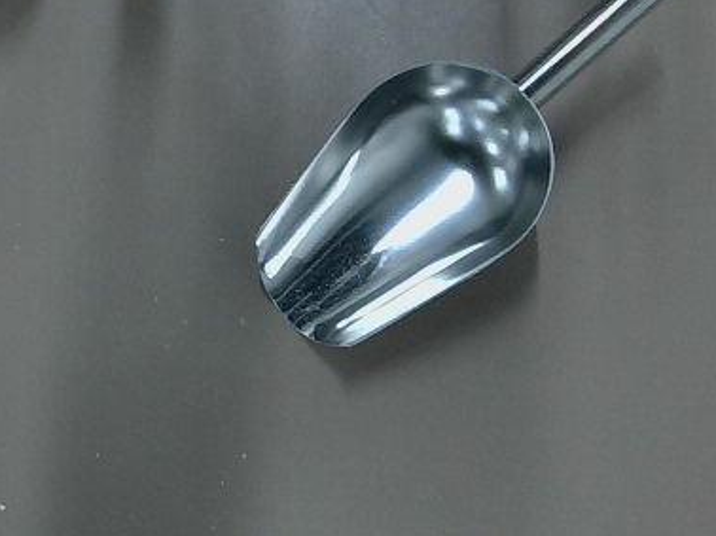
<question>Range to the spot at pixel (31,417) (m)?</question>
<answer>0.412 m.</answer>
<question>How far is the spot at pixel (654,440) to the spot at pixel (446,298) (m)?</question>
<answer>0.112 m.</answer>
<question>how far away is the spot at pixel (48,258) from the camera in this shot
Measure in m.</question>
<answer>0.427 m.</answer>
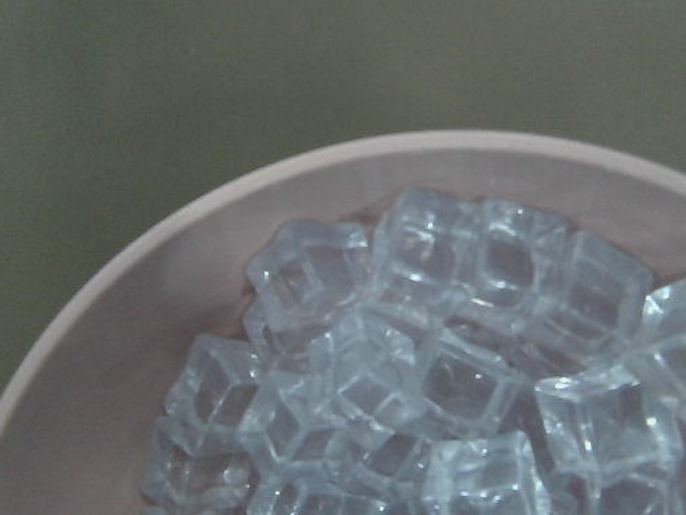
<question>Range to the spot at pixel (321,307) (m)?</question>
<answer>0.176 m.</answer>
<question>How far is the spot at pixel (55,270) to the spot at pixel (305,44) (m)?</question>
<answer>0.115 m.</answer>
<question>how far away is the spot at pixel (305,44) from the camera in this shot
Measure in m.</question>
<answer>0.216 m.</answer>
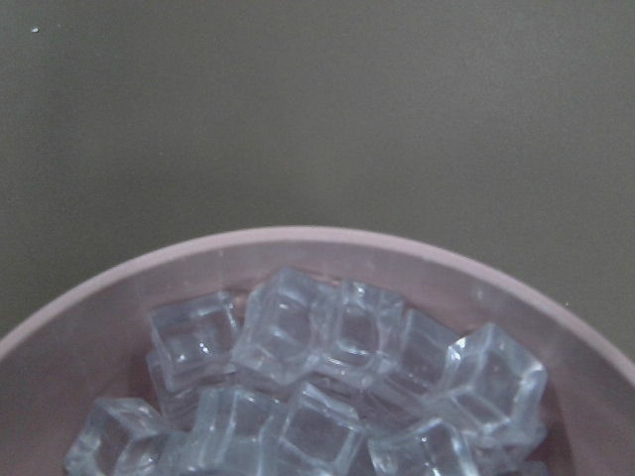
<question>Range to the spot at pixel (474,176) (m)?</question>
<answer>0.216 m.</answer>
<question>How far is the spot at pixel (51,123) to the spot at pixel (591,326) (m)?</question>
<answer>0.258 m.</answer>
<question>how far away is the spot at pixel (597,304) from the camera in this shot
Measure in m.</question>
<answer>0.212 m.</answer>
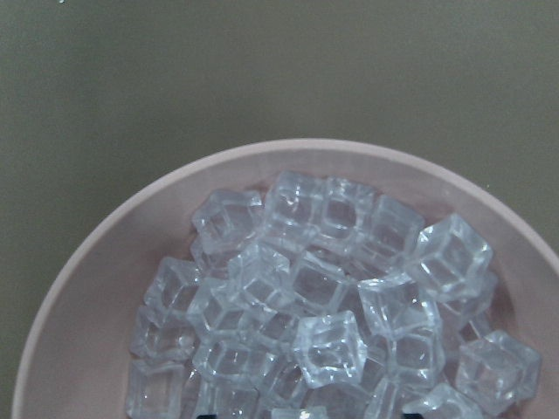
<question>Range to the spot at pixel (26,244) (m)?</question>
<answer>0.234 m.</answer>
<question>How far is the spot at pixel (26,244) to the spot at pixel (82,51) (m)?</question>
<answer>0.117 m.</answer>
<question>how far away is the spot at pixel (82,51) from the camera in this shot
Measure in m.</question>
<answer>0.234 m.</answer>
